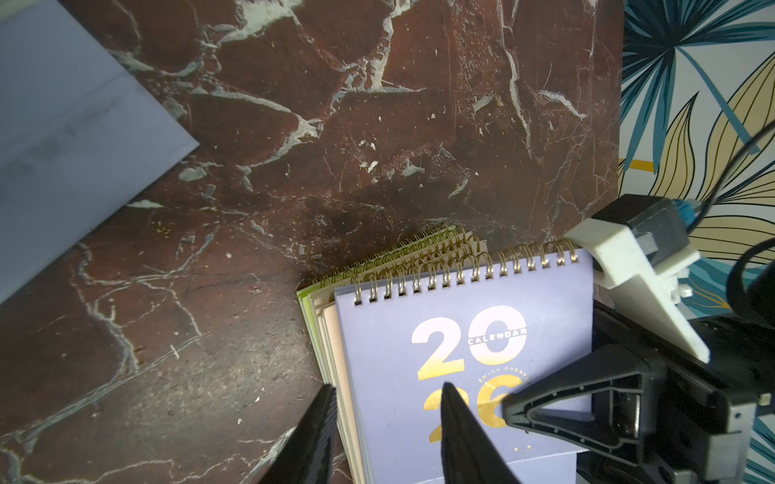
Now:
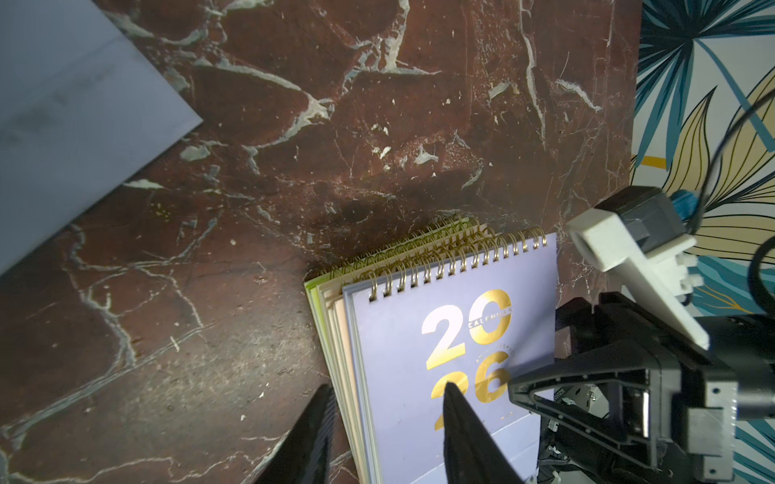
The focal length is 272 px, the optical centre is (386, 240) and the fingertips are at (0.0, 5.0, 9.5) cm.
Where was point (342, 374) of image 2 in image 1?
[333, 378]
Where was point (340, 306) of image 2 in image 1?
[330, 313]
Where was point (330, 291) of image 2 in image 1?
[320, 299]
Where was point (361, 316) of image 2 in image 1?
[346, 319]
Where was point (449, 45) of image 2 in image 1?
[433, 63]
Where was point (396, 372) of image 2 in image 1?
[385, 378]
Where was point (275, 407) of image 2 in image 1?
[270, 411]
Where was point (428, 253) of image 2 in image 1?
[414, 261]
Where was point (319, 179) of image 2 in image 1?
[310, 194]
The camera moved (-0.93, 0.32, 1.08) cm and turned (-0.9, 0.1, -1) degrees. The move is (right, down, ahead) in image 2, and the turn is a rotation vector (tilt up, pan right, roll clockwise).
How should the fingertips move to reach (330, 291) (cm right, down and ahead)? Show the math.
Same point in image 1: (320, 299)
Lens distortion: small
With the camera's turn undone = (320, 299) rotated by (0.9, -0.1, 1) degrees = (319, 293)
Shift in x = 319 - 330 = -11 px
Pixels from centre = 319 - 386 = -67 px
Depth = (focal length · move right - pixels from centre · move ahead) / shift = (272 · (-0.93) - (-67) · 1.08) / (-11) = (-252.96 - (-72.36)) / (-11) = -180.6 / (-11) = 16.4 cm
Right of the camera ≈ -3.4 cm
Down from the camera ≈ 2.9 cm
Offset = (right, down, depth) - fingertips = (-3.4, 2.9, 16.4) - (0.0, 5.0, 9.5) = (-3.4, -2.1, 6.9) cm
If I closed now, would that point be between the fingertips? no
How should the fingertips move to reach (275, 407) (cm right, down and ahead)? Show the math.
Same point in image 1: (270, 411)
Lens distortion: small
With the camera's turn undone = (270, 411) rotated by (0.9, -0.1, 1) degrees = (268, 403)
Shift in x = 268 - 275 = -7 px, too small to triangulate
Depth ≈ 18.0 cm
Right of the camera ≈ -7.4 cm
Down from the camera ≈ 10.3 cm
Offset = (right, down, depth) - fingertips = (-7.4, 10.3, 18.0) - (0.0, 5.0, 9.5) = (-7.4, 5.3, 8.5) cm
If I closed now, would that point be between the fingertips? no
